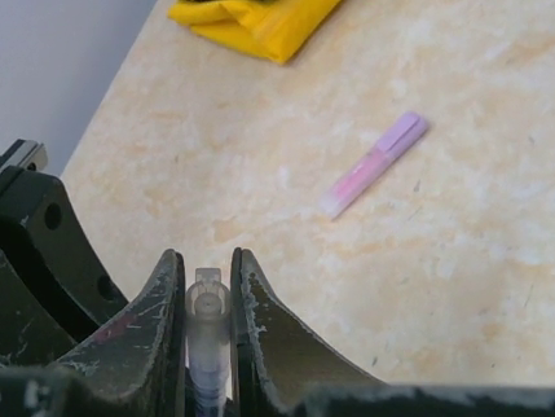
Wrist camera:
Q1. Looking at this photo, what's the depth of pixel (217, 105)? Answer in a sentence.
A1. The estimated depth of pixel (217, 105) from the camera is 25.7 in.

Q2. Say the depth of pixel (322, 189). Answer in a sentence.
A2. The range from the camera to pixel (322, 189) is 20.4 in.

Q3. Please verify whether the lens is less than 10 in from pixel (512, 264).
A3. no

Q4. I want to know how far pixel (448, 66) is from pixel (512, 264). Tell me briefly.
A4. Straight-line distance, pixel (448, 66) to pixel (512, 264): 7.8 in.

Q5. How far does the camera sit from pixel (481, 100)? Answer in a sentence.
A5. From the viewpoint of this photo, pixel (481, 100) is 18.9 in away.

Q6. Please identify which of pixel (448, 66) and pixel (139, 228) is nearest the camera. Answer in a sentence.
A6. Looking at pixel (448, 66) and pixel (139, 228), what sits nearer the lens is pixel (448, 66).

